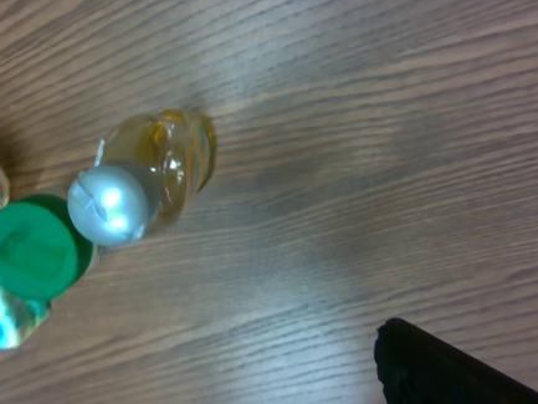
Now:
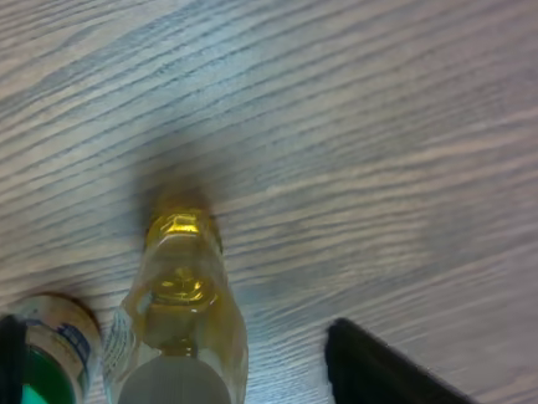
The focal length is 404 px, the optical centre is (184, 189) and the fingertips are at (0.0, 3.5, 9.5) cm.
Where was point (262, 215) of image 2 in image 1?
[252, 118]
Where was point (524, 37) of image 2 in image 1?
out of view
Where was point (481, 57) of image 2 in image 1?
out of view
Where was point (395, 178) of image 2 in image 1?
[370, 87]
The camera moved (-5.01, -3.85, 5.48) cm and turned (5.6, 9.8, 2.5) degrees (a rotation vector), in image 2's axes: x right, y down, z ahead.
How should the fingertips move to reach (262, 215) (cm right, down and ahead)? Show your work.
Match in image 1: (252, 118)
Lens distortion: small
Corrected for the turn = (252, 118) rotated by (-5.6, -9.8, -2.5) degrees = (180, 158)
Disparity in x = 180 - 262 = -82 px
Pixels from centre = 180 - 184 = -4 px
Depth = (focal length * move right - pixels from centre * move ahead) / disparity = (404 * (-5.01) - (-4) * 5.48) / (-82) = (-2024.04 - (-21.92)) / (-82) = -2002.12 / (-82) = 24.4 cm
Right of the camera = (x - centre x) * depth / focal length = (262 - 184) * 24.4 / 404 = 4.7 cm
Down from the camera = (y - centre y) * depth / focal length = (215 - 189) * 24.4 / 404 = 1.6 cm
From the fingertips = (right, down, depth) - fingertips = (4.7, 1.6, 24.4) - (0.0, 3.5, 9.5) = (4.7, -1.9, 14.9) cm
Between the fingers? no
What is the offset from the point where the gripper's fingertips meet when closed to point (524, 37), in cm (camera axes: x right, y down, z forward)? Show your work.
Match in image 1: out of view, so can't triangulate
Depth ~ 22.6 cm
Right of the camera ~ 19.3 cm
Down from the camera ~ -8.6 cm
From the fingertips = (right, down, depth) - fingertips = (19.3, -8.6, 22.6) - (0.0, 3.5, 9.5) = (19.3, -12.1, 13.1) cm
Between the fingers? no
